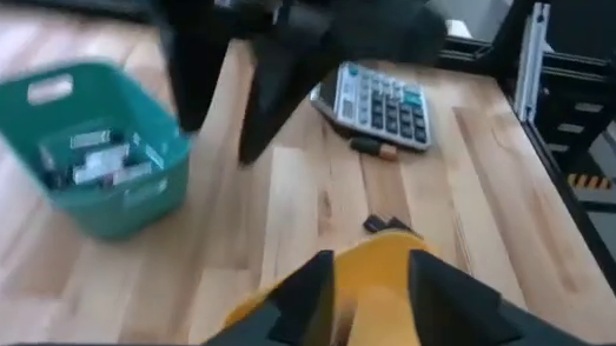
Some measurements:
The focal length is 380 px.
Is the grey calculator at (x=377, y=104) to the gripper's left or to its right?
right
Is the arm lined up on the battery at (x=375, y=148), give or take 2 cm? (Y/N)
N
From the end effector's own viewpoint, up or down to point at the grey calculator at (x=377, y=104)?
up
I'd like the distance from the camera to the grey calculator at (x=377, y=104). Answer in centimetres. Round it.
43 cm
